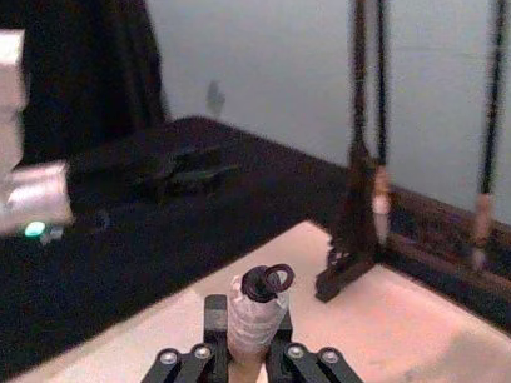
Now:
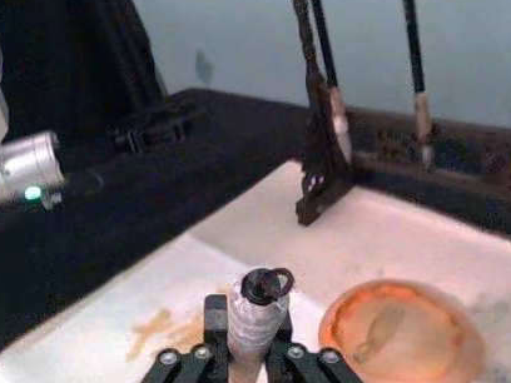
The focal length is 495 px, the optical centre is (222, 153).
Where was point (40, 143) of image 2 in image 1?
[53, 175]
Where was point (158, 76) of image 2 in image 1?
[163, 98]
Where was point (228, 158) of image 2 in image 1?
[238, 206]
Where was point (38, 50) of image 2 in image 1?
[45, 57]
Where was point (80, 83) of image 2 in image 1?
[84, 96]
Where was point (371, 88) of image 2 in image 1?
[398, 155]
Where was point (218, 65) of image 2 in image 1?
[233, 99]
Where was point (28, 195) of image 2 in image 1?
[28, 231]
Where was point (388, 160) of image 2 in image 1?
[429, 251]
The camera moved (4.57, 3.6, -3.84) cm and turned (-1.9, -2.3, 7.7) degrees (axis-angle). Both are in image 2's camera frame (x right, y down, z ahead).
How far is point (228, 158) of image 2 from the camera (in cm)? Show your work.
Same point in image 1: (238, 206)
Lens distortion: small
Without the rotation = (238, 206) rotated by (1.9, 2.3, -7.7) degrees = (264, 186)
Shift in x = 264 - 228 = 36 px
Pixels from centre = 264 - 222 = 42 px
Depth = (focal length × move right - pixels from centre × move ahead) / shift = (495 × 4.57 - 42 × (-3.84)) / 36 = (2262.15 - (-161.28)) / 36 = 2423.43 / 36 = 67.3 cm
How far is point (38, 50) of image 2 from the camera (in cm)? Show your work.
Same point in image 1: (45, 57)
Lens distortion: small
Without the rotation = (45, 57) rotated by (1.9, 2.3, -7.7) degrees = (54, 65)
Shift in x = 54 - 38 = 16 px
Pixels from centre = 54 - 222 = -168 px
Depth = (focal length × move right - pixels from centre × move ahead) / shift = (495 × 4.57 - (-168) × (-3.84)) / 16 = (2262.15 - 645.12) / 16 = 1617.03 / 16 = 101.1 cm
